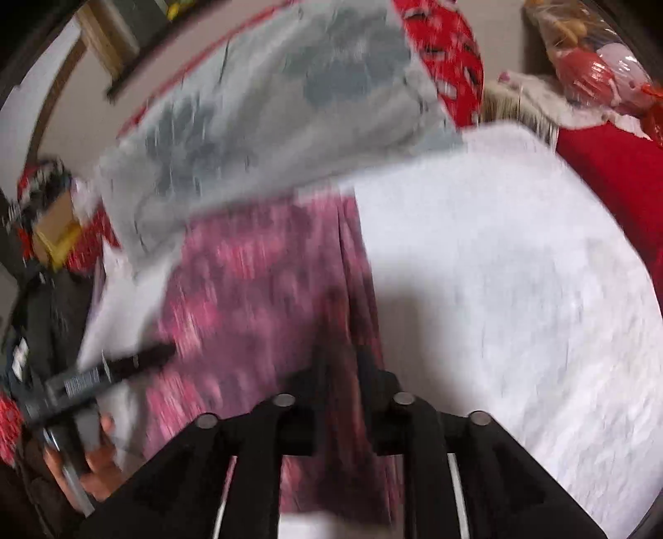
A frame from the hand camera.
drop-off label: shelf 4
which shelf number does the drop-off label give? The label says shelf 4.
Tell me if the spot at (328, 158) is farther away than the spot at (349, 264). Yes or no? Yes
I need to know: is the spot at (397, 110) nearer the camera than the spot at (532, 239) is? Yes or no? No
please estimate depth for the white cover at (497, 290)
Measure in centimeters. 16.1
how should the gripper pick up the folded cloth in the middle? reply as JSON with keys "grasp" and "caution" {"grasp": "pinch a folded edge through all the layers", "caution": "lift slowly so it doesn't unfold and avoid catching the sheet underneath"}
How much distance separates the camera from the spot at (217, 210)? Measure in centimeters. 33.7
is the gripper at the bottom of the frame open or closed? It's slightly open, with a narrow gap between the two fingers.
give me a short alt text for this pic A black two-finger gripper reaches toward a folded maroon patterned cloth on a white sheet, with a grey floral pillow behind it.
